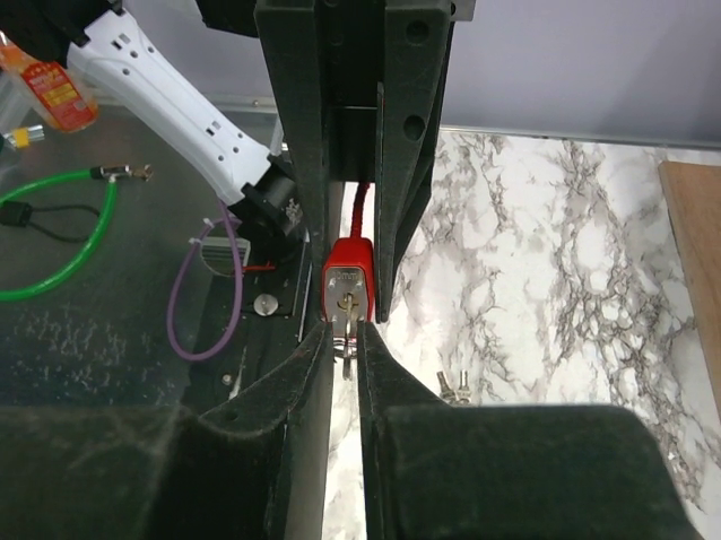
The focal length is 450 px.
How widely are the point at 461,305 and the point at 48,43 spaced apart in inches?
19.57

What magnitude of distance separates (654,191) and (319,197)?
65.7cm

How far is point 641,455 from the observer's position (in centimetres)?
3.2

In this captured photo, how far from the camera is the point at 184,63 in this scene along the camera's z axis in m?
0.706

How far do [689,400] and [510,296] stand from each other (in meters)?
0.232

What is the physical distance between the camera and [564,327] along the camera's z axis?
55.0cm

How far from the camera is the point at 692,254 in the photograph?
1.921 feet

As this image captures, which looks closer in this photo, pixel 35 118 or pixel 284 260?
pixel 284 260

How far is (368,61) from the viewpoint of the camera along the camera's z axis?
6.89 inches

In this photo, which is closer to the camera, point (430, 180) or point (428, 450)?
point (428, 450)

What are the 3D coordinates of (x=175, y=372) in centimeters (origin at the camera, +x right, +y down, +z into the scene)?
(-21.9, 12.2, 52.6)

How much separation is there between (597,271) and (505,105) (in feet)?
1.015

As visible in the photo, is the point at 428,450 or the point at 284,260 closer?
the point at 428,450

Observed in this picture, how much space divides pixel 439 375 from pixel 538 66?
47.6 cm

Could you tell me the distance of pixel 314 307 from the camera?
0.571 metres

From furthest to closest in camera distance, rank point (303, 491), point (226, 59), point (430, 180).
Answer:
point (226, 59) → point (430, 180) → point (303, 491)

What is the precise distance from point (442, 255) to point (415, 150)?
0.438m

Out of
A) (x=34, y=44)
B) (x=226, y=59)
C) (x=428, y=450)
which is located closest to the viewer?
(x=428, y=450)

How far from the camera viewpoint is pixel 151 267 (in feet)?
1.944

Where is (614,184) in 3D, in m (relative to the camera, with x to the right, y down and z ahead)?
(0.379, -0.127, 0.655)

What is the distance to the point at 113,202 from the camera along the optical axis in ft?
2.086

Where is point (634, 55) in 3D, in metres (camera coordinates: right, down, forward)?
(0.389, -0.304, 0.621)

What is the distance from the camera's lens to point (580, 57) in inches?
24.83
